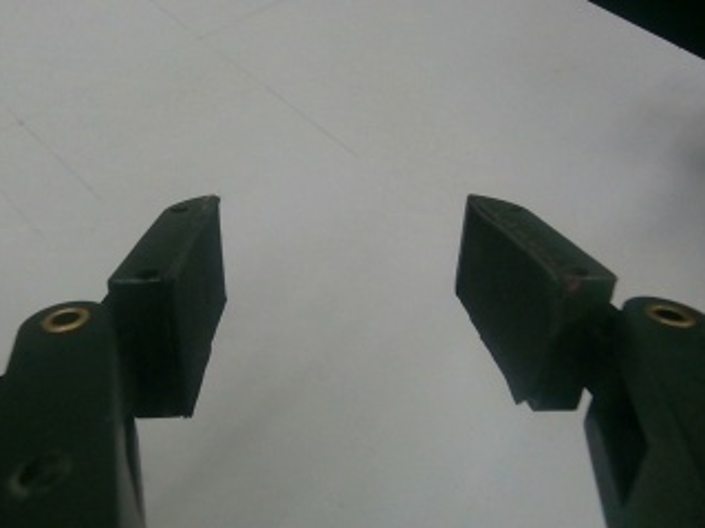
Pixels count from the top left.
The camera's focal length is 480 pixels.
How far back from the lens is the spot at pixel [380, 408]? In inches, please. The camera is 7.6 in from the spot at pixel [380, 408].
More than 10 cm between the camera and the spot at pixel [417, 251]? yes
